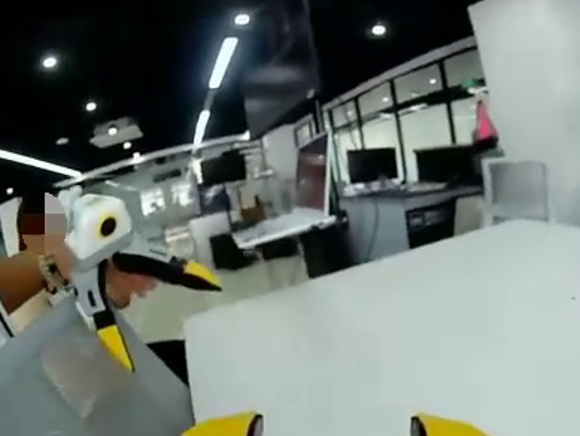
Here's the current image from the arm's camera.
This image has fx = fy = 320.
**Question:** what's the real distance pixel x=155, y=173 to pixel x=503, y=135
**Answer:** 496.9 cm

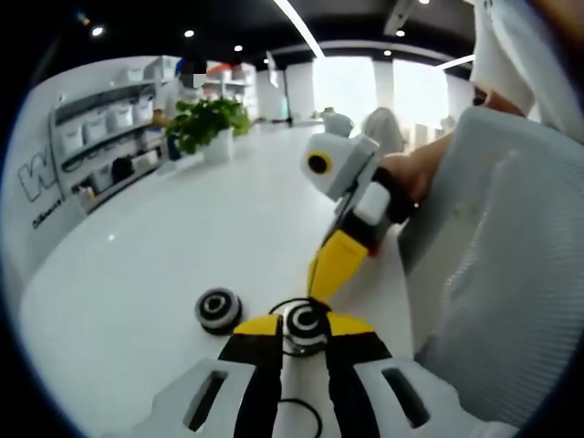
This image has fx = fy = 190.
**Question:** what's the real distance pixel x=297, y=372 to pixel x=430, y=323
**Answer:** 13.1 cm

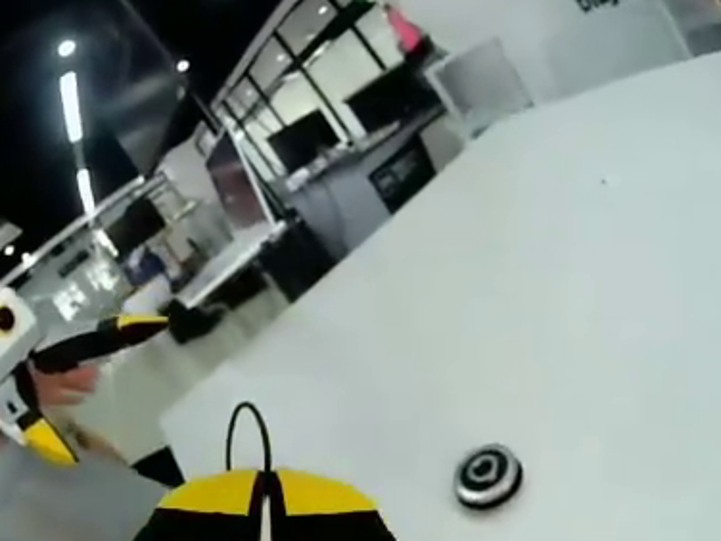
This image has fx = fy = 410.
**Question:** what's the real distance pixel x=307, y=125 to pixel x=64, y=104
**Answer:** 191.2 cm

